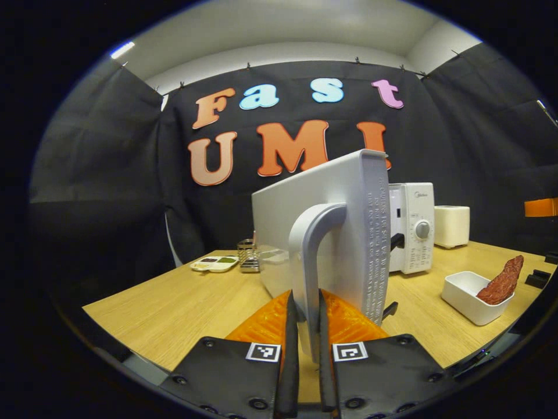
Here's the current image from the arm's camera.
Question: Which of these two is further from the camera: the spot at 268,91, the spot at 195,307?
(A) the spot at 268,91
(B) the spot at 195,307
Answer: A

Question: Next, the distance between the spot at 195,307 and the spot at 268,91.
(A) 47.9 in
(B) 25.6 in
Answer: A

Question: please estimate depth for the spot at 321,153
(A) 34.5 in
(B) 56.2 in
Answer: A

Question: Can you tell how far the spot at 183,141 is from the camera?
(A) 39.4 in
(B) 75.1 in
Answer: A

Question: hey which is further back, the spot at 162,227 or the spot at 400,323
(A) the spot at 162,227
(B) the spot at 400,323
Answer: A

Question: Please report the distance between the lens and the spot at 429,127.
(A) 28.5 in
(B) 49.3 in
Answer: A

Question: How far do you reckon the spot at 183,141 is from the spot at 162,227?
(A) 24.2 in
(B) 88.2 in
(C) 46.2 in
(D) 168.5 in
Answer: A

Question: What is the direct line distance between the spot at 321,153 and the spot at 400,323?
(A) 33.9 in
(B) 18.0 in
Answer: A

